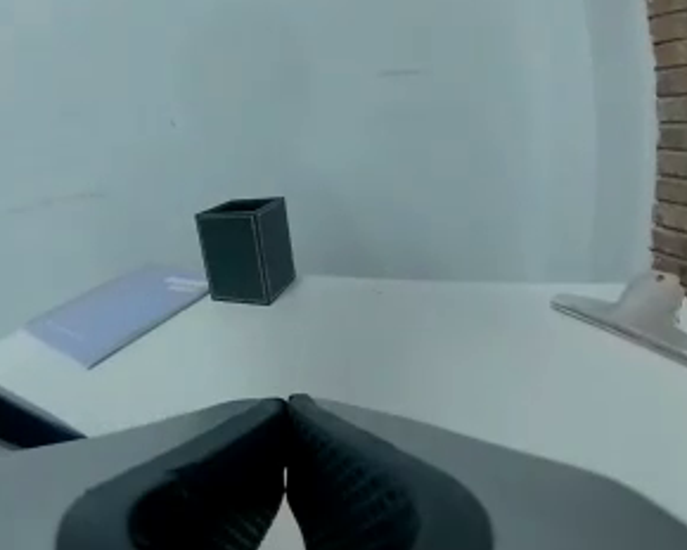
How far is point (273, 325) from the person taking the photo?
42.2 cm

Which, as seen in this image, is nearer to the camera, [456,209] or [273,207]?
[273,207]

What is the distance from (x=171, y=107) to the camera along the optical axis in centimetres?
63.7

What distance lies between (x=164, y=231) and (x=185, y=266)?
94 millimetres

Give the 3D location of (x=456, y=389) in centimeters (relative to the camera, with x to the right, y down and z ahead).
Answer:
(9.9, 10.1, 31.6)

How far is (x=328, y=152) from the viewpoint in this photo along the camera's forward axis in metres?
0.745

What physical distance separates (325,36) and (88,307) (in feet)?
2.269

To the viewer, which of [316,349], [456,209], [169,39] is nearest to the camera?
[316,349]

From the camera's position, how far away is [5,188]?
0.599m

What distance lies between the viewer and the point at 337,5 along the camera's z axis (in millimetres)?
641

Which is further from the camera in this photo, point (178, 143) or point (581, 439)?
point (178, 143)

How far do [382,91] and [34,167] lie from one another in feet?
2.676

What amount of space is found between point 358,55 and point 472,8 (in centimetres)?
32.3

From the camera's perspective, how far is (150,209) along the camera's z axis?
0.700m

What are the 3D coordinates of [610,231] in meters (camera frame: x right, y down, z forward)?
(0.677, -0.088, 0.825)

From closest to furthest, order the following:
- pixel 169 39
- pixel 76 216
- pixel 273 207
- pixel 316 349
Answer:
pixel 316 349 < pixel 273 207 < pixel 169 39 < pixel 76 216

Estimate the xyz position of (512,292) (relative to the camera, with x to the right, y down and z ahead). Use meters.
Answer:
(0.221, 0.027, 0.463)

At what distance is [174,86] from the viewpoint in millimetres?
623

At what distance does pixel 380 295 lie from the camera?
484 mm

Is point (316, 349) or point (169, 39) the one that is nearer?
point (316, 349)

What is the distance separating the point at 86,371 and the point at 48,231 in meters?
0.554

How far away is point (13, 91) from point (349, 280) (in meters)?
0.844

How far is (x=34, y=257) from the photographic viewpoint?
671mm
